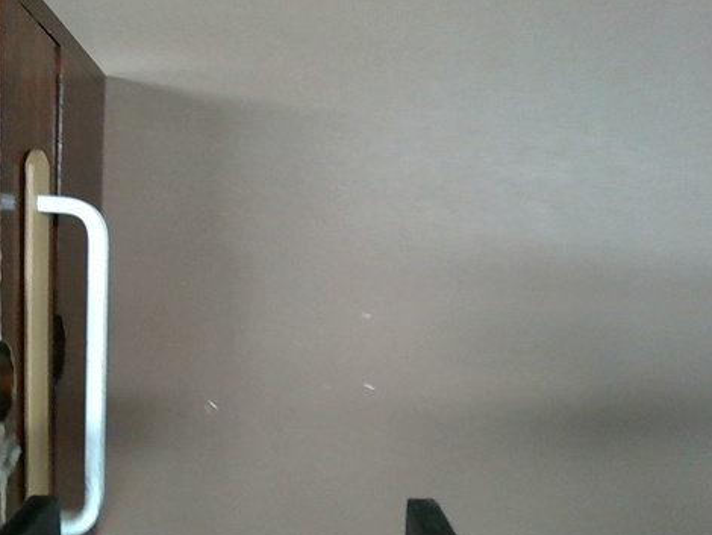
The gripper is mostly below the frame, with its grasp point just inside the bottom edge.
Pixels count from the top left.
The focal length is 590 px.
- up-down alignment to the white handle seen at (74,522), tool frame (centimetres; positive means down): 5.0
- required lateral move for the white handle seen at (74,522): left
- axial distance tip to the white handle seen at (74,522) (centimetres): 11.2
